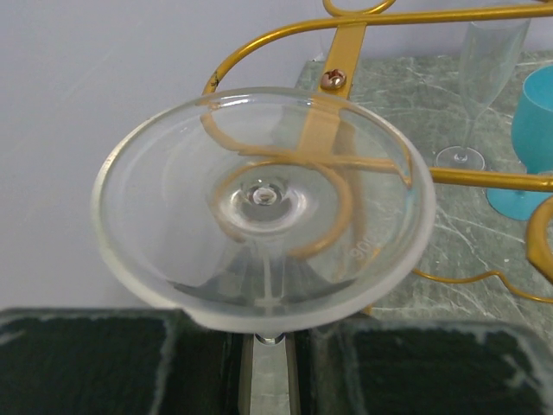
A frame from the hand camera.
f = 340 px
Q: Of the two, the spot at pixel [62, 233] and the spot at pixel [390, 15], which one is farther back?
A: The spot at pixel [62, 233] is the more distant one.
Q: How much further away from here is the spot at pixel [464, 286] than the spot at pixel [100, 32]?
A: About 12.8 cm further away.
Q: Give the depth of the spot at pixel [409, 15] relative to the camera.
A: 13.3 cm.
Q: Say the depth of the spot at pixel [381, 92].
A: The camera is 62.7 cm from the spot at pixel [381, 92].
Q: If I'm looking through this camera, how far away is the spot at pixel [309, 27]?
A: Approximately 14.6 cm.
